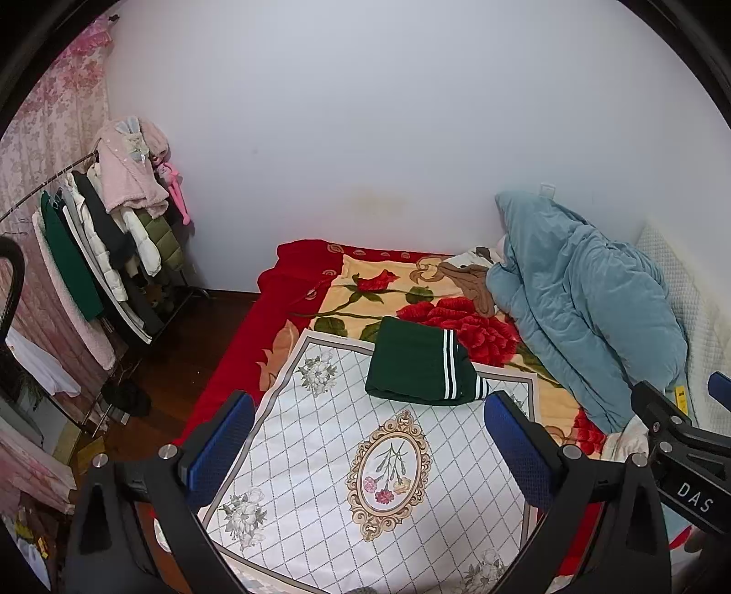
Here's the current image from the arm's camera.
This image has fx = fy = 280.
The dark wooden floor at (183, 361) appears at a camera distance of 1310 mm.
The bunched blue quilt at (585, 311) appears at a camera distance of 667 mm.
The red blanket at (283, 311) appears at a camera distance of 985 mm.
The white sheet at (320, 457) appears at a camera distance of 611 mm.
The folded green garment at (416, 366) appears at a camera distance of 748 mm.
The point at (198, 140) appears at a camera distance of 1007 mm.
